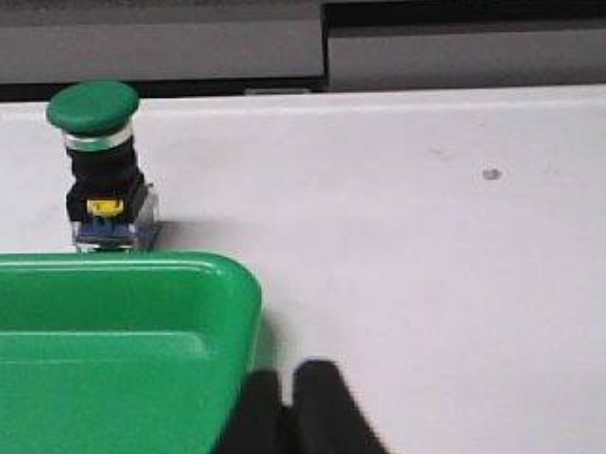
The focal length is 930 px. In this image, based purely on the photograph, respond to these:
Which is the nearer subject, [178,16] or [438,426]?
[438,426]

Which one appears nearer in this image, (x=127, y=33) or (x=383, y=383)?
(x=383, y=383)

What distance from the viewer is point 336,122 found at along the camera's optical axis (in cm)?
51.2

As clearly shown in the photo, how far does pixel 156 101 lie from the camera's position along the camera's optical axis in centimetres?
54.6

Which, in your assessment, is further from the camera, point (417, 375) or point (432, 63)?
point (432, 63)

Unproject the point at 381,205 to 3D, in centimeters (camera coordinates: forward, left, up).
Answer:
(44.3, -3.7, 1.0)

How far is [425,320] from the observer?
375 millimetres

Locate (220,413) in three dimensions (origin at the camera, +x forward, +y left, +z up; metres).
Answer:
(0.305, 0.027, -0.060)

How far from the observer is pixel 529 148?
0.476 meters

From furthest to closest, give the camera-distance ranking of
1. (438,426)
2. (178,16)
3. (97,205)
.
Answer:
(178,16), (97,205), (438,426)

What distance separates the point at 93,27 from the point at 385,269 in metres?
0.246

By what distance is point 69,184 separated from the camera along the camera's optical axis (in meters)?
0.478

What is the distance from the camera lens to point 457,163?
18.45 inches

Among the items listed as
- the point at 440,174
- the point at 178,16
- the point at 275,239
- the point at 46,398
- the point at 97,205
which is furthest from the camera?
the point at 178,16

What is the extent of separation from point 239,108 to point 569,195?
193 millimetres

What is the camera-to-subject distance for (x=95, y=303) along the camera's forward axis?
376 mm

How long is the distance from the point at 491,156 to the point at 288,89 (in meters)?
0.137

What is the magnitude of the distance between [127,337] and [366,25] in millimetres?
253

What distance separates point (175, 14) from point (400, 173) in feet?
0.535

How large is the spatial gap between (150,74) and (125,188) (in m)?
0.174

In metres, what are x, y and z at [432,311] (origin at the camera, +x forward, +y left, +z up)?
(0.380, -0.052, -0.034)

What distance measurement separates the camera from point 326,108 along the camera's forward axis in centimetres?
52.5

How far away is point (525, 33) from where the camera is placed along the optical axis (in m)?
0.522
